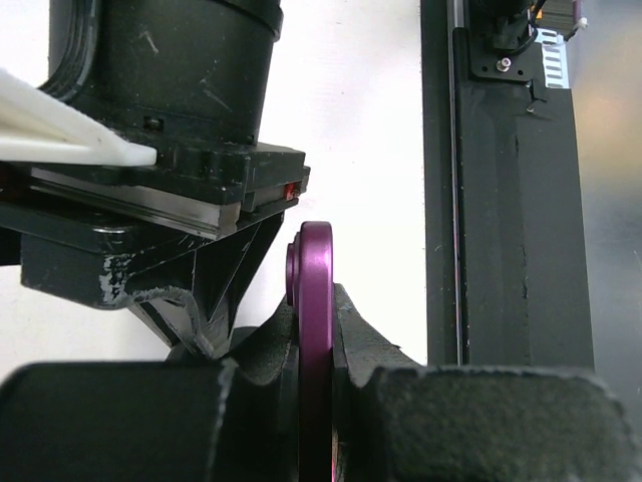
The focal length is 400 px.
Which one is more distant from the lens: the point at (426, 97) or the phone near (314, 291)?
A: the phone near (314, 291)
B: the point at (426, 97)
B

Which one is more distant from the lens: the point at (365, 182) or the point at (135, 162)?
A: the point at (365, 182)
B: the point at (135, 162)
A

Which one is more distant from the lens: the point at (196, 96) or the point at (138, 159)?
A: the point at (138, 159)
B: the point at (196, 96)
B

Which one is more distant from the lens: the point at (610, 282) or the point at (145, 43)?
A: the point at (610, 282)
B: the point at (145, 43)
A

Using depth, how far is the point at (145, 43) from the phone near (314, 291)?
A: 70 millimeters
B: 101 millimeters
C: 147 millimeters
A

